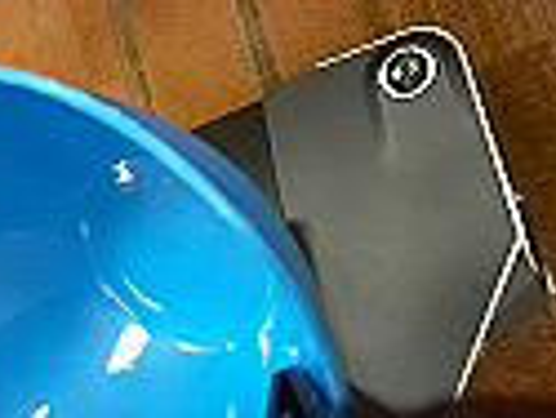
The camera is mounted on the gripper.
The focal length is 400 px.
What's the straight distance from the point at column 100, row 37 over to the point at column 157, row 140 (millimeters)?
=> 1124 millimeters.
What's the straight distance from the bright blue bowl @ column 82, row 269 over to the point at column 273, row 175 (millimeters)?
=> 356 millimeters.
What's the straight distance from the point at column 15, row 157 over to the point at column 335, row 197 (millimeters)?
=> 368 millimeters.
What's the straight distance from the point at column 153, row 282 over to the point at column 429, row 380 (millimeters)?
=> 330 millimeters.
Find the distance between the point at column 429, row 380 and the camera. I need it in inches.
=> 15.9 inches.
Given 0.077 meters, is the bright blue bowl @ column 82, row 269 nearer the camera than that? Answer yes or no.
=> No.
